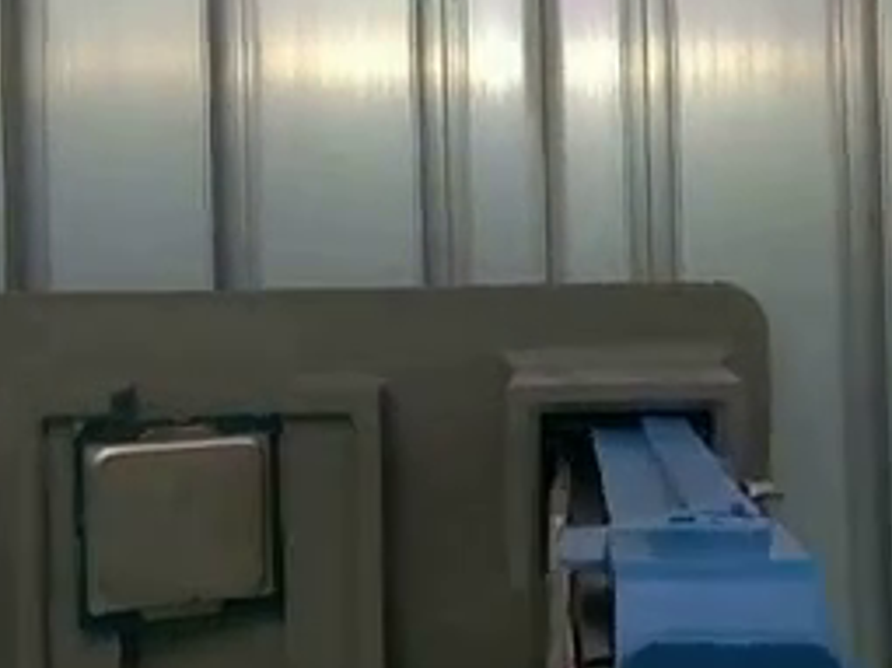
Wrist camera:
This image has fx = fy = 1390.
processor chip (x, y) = (173, 515)
